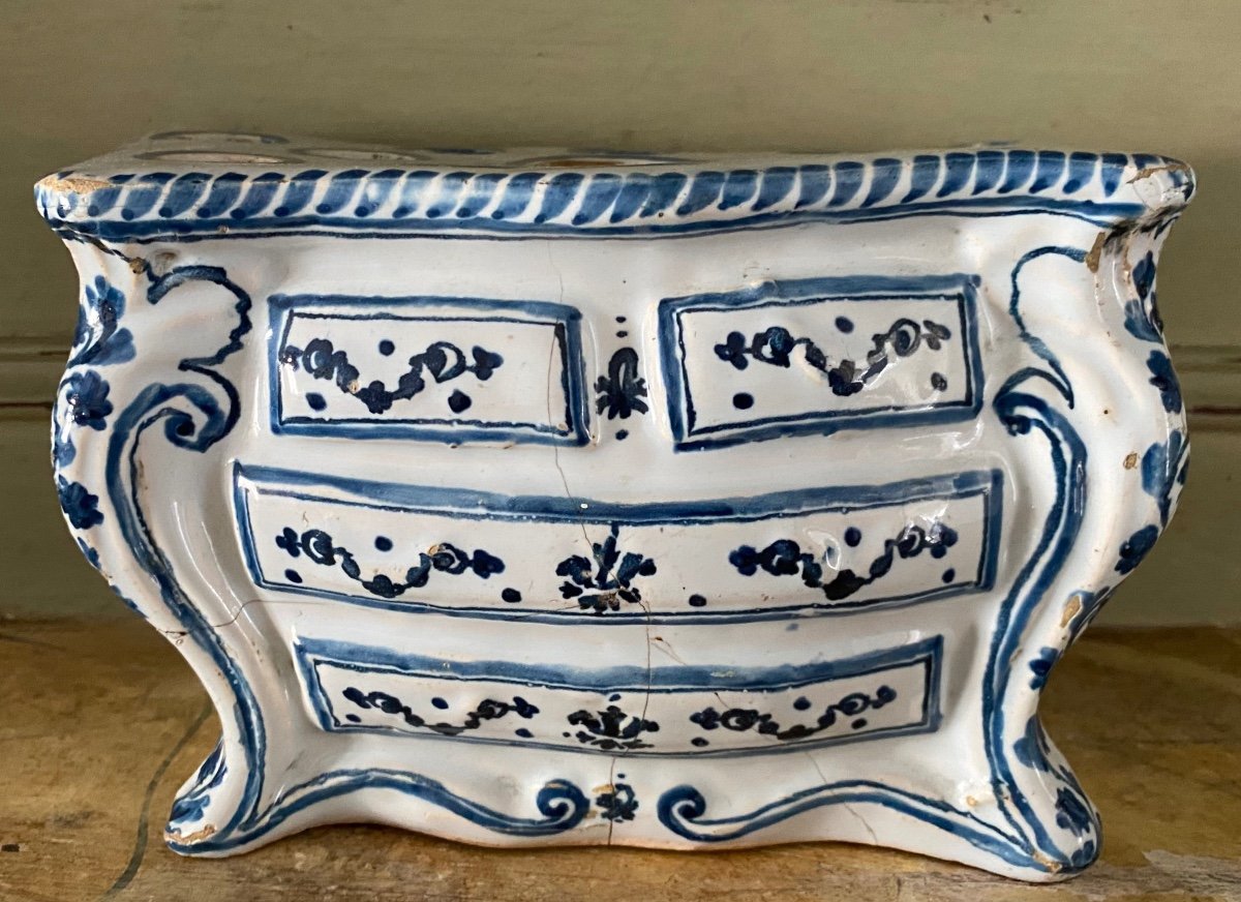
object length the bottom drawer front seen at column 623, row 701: 12.9 centimetres
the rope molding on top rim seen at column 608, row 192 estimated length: 22.0 centimetres
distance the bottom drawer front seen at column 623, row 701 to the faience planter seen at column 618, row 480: 4.8 centimetres
